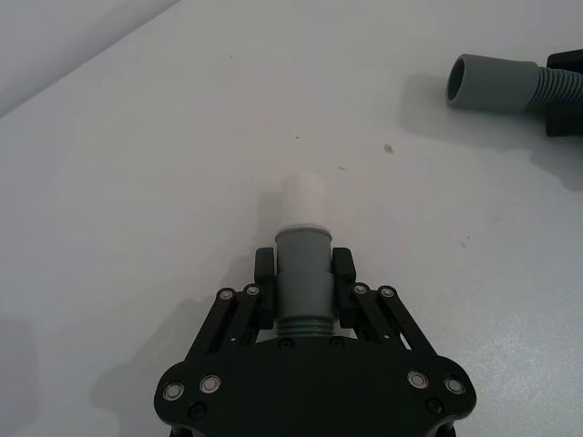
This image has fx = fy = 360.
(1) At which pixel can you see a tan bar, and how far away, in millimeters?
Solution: I don't see a tan bar.
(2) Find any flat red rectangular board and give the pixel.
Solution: I can't see the flat red rectangular board here.
(3) Which one is less deep in the scene, pixel x=456, y=19 or pixel x=506, y=97?
Solution: Pixel x=506, y=97
(4) How far into the scene is pixel x=499, y=131, counting from the camera?
Solution: 246 millimetres
